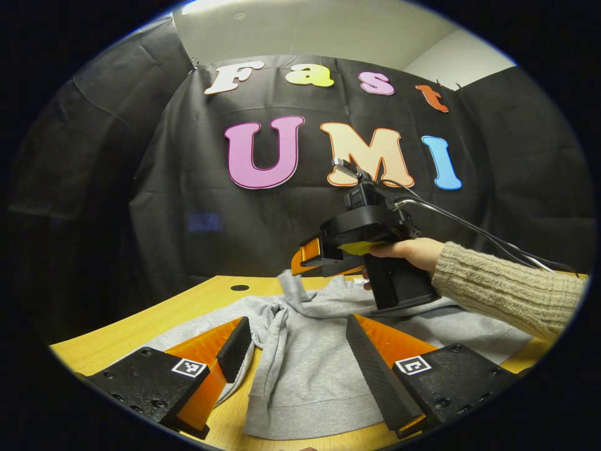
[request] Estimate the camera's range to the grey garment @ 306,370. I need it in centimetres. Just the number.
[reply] 15.8
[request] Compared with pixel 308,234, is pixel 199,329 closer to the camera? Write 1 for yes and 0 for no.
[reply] 1
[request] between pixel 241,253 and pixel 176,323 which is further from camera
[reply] pixel 241,253
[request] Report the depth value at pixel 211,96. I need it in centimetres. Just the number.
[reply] 66.4
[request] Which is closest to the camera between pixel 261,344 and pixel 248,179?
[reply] pixel 261,344
